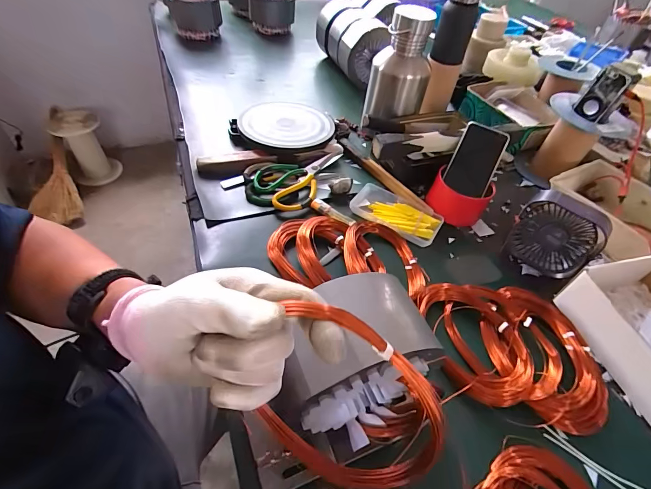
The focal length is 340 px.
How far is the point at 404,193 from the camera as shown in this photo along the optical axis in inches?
25.62

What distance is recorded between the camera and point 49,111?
1749 millimetres

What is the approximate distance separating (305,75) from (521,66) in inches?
23.13

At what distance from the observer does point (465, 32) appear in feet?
2.453

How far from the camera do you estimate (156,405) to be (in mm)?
520

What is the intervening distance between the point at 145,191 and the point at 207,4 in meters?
1.088

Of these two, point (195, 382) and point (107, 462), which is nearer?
point (195, 382)

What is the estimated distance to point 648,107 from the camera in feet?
2.639

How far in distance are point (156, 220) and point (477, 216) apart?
1.645 m

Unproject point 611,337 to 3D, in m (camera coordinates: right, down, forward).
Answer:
(0.376, 0.123, 0.448)

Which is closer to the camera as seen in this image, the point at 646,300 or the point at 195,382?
the point at 195,382

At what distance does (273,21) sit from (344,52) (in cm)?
42.8

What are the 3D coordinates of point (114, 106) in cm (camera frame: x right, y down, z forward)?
(-117.5, -76.6, 193.8)

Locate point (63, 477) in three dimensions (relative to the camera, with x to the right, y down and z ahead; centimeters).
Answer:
(-20.6, 18.3, 27.1)

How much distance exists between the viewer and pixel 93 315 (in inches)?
10.69

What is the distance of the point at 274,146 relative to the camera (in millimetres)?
668

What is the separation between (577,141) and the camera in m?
0.691

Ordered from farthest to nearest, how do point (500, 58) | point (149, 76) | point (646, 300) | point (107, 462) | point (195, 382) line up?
point (149, 76), point (500, 58), point (646, 300), point (107, 462), point (195, 382)

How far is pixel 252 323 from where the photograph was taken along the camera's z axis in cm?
18.6

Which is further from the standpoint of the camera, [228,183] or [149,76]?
[149,76]

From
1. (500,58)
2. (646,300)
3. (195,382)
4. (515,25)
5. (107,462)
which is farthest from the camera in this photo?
(515,25)

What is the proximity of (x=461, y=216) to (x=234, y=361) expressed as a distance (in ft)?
1.737

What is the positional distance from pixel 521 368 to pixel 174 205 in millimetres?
1760
